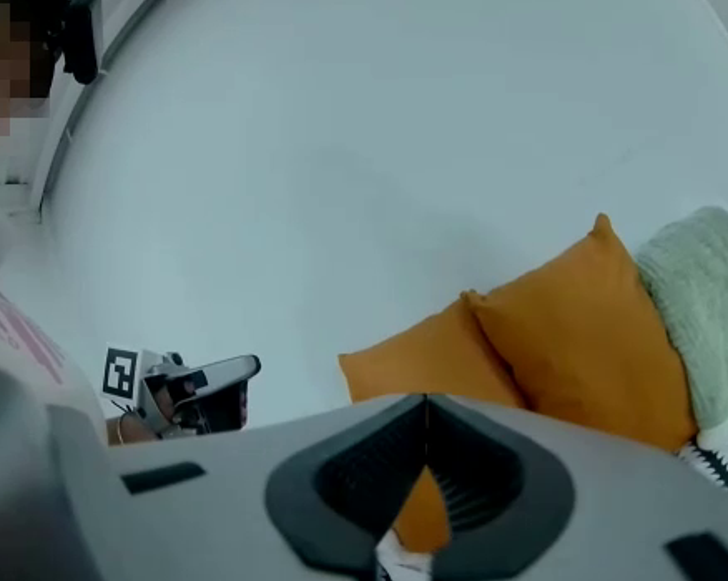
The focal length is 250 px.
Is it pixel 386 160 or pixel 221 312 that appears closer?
pixel 386 160

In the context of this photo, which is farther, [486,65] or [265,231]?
[265,231]

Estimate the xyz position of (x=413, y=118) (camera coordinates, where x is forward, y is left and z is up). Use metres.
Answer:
(0.487, -0.094, 0.387)

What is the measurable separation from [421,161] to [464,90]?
201 millimetres

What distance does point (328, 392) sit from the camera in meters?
0.710

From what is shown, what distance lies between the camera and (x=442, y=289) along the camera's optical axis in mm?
549

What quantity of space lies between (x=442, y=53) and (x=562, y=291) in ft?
1.956

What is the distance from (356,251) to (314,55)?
0.540 meters

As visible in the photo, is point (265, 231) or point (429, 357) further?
point (265, 231)

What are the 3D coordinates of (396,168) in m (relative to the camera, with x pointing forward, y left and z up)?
(0.525, -0.064, 0.273)

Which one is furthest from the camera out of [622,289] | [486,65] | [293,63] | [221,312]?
[221,312]

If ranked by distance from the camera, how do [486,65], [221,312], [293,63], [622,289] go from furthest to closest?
[221,312], [293,63], [486,65], [622,289]

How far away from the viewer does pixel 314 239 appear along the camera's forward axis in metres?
0.622

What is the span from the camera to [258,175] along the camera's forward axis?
63.8 cm

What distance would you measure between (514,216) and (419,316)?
12.38 inches

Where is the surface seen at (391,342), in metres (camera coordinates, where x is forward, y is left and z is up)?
(0.574, -0.060, -0.120)

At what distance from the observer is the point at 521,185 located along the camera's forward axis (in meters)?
0.444

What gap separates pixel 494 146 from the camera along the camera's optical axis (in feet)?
1.458

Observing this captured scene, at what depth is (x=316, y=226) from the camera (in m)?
0.614

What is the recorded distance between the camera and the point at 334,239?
1.989ft

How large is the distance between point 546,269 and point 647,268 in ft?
0.654

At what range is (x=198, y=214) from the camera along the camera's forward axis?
0.729 metres

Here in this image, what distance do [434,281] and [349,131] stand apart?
0.406 meters
